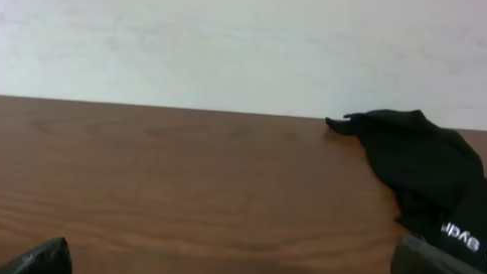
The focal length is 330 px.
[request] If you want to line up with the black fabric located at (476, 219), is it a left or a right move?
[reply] Right, judging by the image.
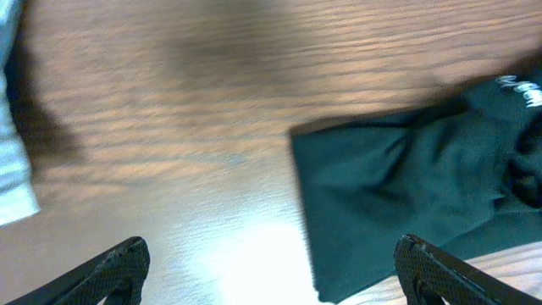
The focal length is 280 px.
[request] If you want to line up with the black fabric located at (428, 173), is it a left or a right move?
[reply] Right, judging by the image.
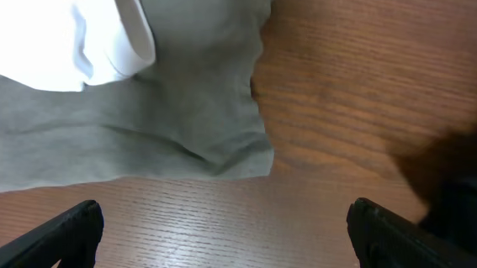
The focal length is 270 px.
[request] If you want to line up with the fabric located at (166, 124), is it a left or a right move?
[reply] Left, judging by the image.
